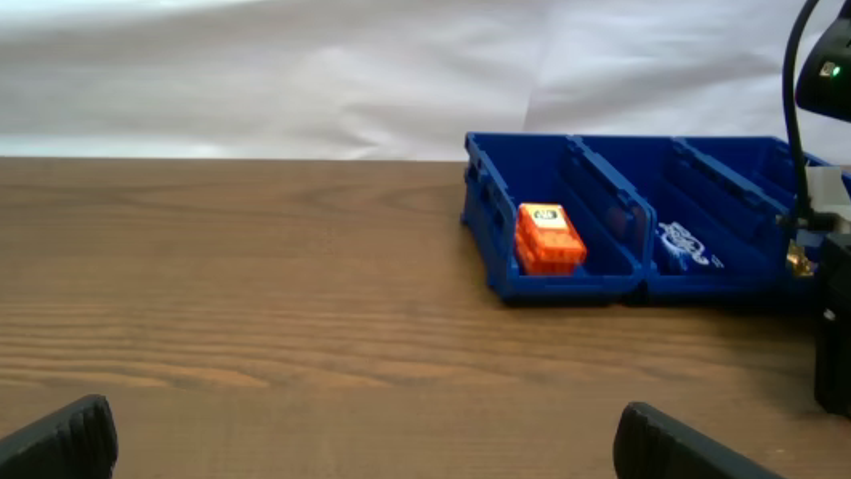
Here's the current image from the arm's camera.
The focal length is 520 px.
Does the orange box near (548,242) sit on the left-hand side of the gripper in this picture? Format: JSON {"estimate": false}
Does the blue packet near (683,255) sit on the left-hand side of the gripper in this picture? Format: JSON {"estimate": false}
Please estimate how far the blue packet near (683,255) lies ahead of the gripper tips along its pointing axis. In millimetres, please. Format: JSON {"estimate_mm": 289}
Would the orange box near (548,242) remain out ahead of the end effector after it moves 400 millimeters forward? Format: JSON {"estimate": false}
